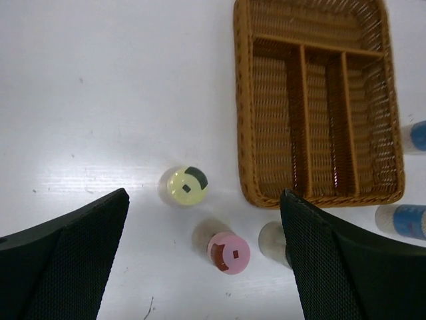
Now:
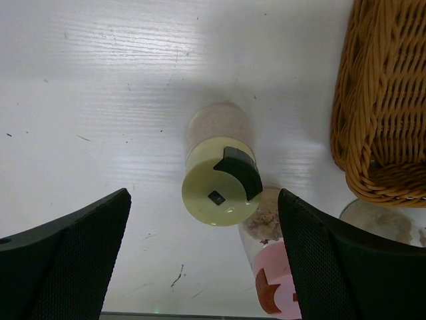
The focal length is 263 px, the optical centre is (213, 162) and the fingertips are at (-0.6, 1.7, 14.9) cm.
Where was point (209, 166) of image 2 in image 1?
[182, 172]
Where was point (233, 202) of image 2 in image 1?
[194, 190]
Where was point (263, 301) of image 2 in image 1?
[217, 262]
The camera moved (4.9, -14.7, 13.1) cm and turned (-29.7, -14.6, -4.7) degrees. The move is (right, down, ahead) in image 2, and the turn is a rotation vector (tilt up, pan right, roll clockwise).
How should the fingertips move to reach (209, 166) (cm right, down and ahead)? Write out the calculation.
In image 1: (182, 172)
Lens distortion: small
Corrected for the turn = (182, 172) rotated by (29.7, 14.6, 4.7) degrees = (257, 24)
Disparity in y = 24 - 166 = -142 px
Pixels from centre = 24 - 162 = -138 px
Depth = (focal length * move down - pixels from centre * move ahead) / disparity = (263 * (-14.7) - (-138) * 13.1) / (-142) = (-3866.1 - (-1807.8)) / (-142) = -2058.3 / (-142) = 14.5 cm
Right of the camera = (x - centre x) * depth / focal length = (209 - 213) * 14.5 / 263 = -0.2 cm
Down from the camera = (y - centre y) * depth / focal length = (166 - 162) * 14.5 / 263 = 0.2 cm
From the fingertips = (right, down, depth) - fingertips = (-0.2, 0.2, 14.5) - (-0.6, 1.7, 14.9) = (0.4, -1.5, -0.4) cm
Between the fingers? maybe
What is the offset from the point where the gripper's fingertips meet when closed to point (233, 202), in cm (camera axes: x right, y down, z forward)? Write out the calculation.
In image 1: (194, 190)
Lens distortion: small
Corrected for the turn = (194, 190) rotated by (29.7, 14.6, 4.7) degrees = (268, 47)
Disparity in y = 47 - 202 = -155 px
Pixels from centre = 47 - 162 = -115 px
Depth = (focal length * move down - pixels from centre * move ahead) / disparity = (263 * (-14.7) - (-115) * 13.1) / (-155) = (-3866.1 - (-1506.5)) / (-155) = -2359.6 / (-155) = 15.2 cm
Right of the camera = (x - centre x) * depth / focal length = (233 - 213) * 15.2 / 263 = 1.2 cm
Down from the camera = (y - centre y) * depth / focal length = (202 - 162) * 15.2 / 263 = 2.3 cm
From the fingertips = (right, down, depth) - fingertips = (1.2, 2.3, 15.2) - (-0.6, 1.7, 14.9) = (1.8, 0.6, 0.3) cm
Between the fingers? yes
